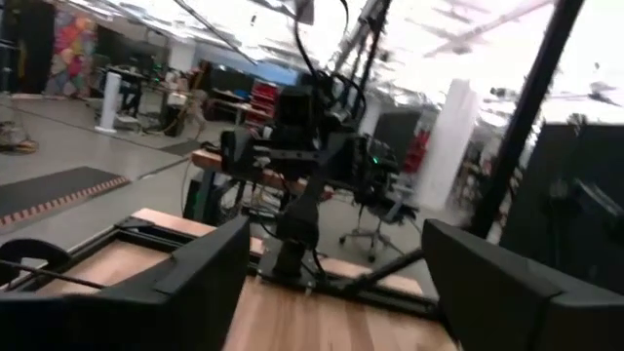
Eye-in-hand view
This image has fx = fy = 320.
For this image, is the camera closer to pixel (492,131) or not, when compared with pixel (602,132)?
Answer:
no
What is the depth value of pixel (63,154), in cm? Just the number.
Answer:
354
Please report the distance between the lens and pixel (173,170). In cm, please. Just the number.
Answer:
412
how far apart pixel (492,131) and pixel (173,170)
In cm, please. Just the number.
Answer:
468
How far away does pixel (529,311) sit from the point where this was shot, in cm? Just the number.
Answer:
6
what is distance of pixel (39,214) to the camera
In cm, please. Just the number.
Answer:
225
Find the depth of pixel (196,103). In cm, please. Just the number.
Answer:
550
If you stretched a string from pixel (63,154) straight to pixel (196,103), how long would it be, in cm? Just the number.
Answer:
235
